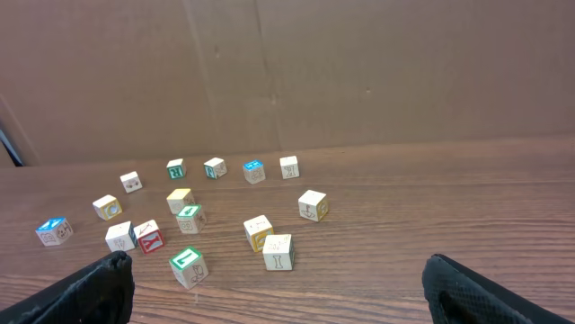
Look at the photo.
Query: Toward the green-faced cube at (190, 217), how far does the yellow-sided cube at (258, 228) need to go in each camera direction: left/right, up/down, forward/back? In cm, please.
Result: Left 10.1cm, up 0.4cm, forward 4.8cm
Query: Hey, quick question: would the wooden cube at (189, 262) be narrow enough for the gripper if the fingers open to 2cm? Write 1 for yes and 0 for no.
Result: 0
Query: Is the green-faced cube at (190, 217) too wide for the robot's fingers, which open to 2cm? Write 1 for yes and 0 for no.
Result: 1
